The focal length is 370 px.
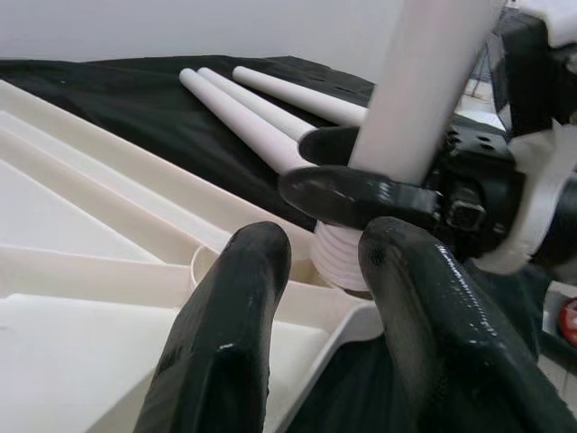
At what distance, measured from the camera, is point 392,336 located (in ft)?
0.257

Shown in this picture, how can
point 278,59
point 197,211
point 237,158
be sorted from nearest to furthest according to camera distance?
point 197,211
point 237,158
point 278,59

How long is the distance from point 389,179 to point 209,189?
0.127m

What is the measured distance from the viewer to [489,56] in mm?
139

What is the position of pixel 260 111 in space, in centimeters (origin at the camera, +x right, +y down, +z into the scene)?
(-3.5, -11.8, 42.0)

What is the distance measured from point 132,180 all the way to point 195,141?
0.130m

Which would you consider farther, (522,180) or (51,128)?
(51,128)

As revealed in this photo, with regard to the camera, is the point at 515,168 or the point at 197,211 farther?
the point at 197,211

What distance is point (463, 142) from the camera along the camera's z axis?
15.9cm

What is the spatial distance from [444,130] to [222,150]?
0.256 meters

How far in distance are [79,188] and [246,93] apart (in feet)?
0.901

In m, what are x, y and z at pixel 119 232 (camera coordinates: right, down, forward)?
(-0.102, 0.010, 0.218)

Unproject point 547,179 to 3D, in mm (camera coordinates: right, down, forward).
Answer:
(99, -13, 141)

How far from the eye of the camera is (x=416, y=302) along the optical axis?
6.5 cm

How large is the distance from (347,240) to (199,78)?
42.0 cm

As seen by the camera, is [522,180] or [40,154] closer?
[522,180]

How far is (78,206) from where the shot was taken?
0.233m

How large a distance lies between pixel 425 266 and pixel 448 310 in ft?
0.034

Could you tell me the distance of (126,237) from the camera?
0.215 m

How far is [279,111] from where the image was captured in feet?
1.370

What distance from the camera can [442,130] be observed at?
0.489 feet

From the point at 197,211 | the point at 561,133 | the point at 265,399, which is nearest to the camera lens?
the point at 265,399

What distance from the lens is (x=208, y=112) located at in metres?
0.458
